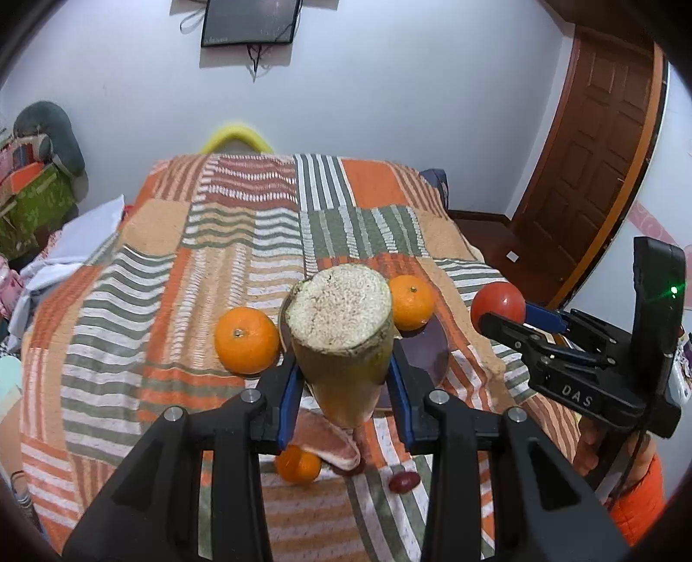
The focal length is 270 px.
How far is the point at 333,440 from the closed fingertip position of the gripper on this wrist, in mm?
108

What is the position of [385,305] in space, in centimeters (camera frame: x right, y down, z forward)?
(1.2, 0.8, 8.1)

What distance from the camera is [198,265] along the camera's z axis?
321mm

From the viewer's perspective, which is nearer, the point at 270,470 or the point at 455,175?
the point at 270,470

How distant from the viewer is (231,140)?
102.8 cm

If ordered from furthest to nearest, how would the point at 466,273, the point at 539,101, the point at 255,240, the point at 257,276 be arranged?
the point at 539,101 → the point at 466,273 → the point at 255,240 → the point at 257,276

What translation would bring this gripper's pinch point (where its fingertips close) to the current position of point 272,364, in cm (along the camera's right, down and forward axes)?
(-7.1, 4.7, 10.7)

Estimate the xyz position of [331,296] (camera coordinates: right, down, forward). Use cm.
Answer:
(-0.5, 0.6, 8.6)

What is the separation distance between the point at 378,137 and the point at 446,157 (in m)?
0.497

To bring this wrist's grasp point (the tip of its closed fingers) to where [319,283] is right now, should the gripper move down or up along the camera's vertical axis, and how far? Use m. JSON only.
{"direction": "up", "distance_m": 0.033}

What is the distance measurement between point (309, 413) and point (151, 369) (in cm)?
16.0

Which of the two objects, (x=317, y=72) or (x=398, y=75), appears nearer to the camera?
(x=317, y=72)

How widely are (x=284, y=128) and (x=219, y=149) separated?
1.077ft

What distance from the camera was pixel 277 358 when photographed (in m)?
0.245

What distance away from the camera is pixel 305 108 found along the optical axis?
1.053 metres

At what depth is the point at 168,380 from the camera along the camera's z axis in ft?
0.638

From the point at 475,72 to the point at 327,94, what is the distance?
889mm

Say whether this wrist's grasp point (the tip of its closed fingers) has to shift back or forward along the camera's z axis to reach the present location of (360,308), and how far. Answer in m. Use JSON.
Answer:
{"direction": "back", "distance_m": 0.049}

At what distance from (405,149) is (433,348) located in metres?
1.352

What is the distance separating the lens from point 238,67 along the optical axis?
0.808 metres

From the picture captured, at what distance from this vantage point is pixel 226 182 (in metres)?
0.431

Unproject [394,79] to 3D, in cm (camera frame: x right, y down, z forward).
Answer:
(23.5, -99.1, 103.6)

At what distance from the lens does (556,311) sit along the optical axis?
17.1 centimetres

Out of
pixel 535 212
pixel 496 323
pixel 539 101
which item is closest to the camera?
pixel 496 323

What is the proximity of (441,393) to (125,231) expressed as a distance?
439 millimetres

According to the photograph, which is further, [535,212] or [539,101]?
[535,212]

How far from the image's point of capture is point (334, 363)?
0.250 ft
